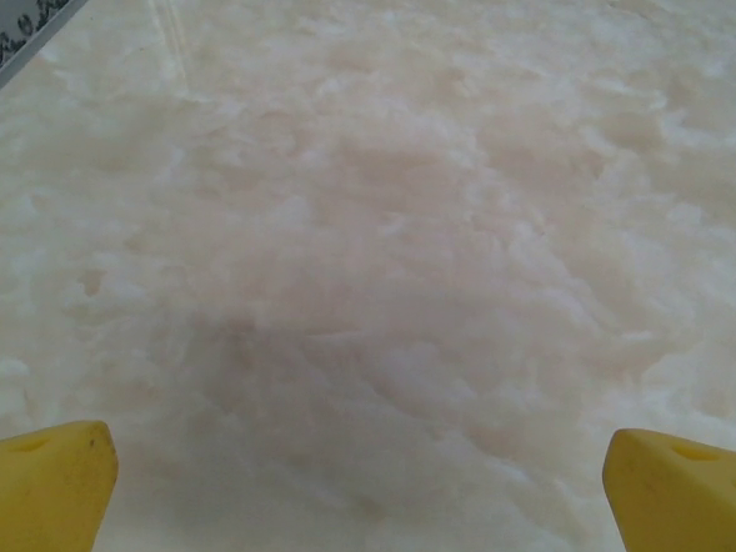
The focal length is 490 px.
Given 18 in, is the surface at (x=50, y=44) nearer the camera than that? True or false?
True
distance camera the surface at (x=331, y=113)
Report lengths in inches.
10.8 in
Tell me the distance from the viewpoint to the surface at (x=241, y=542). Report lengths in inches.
6.3 in
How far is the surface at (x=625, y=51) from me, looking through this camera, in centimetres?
32.7 cm
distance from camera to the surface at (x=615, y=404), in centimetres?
19.7 cm
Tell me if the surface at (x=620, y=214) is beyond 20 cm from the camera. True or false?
True
